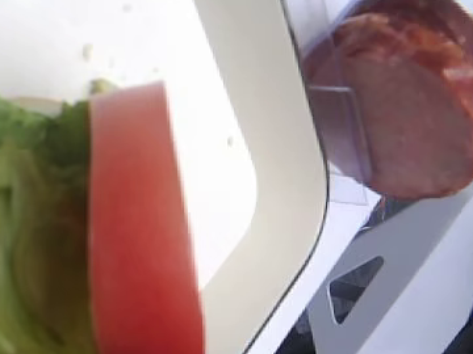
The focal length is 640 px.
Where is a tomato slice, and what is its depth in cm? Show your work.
Position in the image: (145, 293)
Opposite edges: (94, 315), (198, 301)
Size in the image = √((198 − 94)² + (315 − 301)²) = 105 px
True size ≈ 1.6 cm
Depth = focal length × true size ÷ size in the image = 640 × 1.6 ÷ 105 = 9.8 cm
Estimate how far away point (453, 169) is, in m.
0.208
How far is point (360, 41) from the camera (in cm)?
19.9
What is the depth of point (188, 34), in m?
0.192
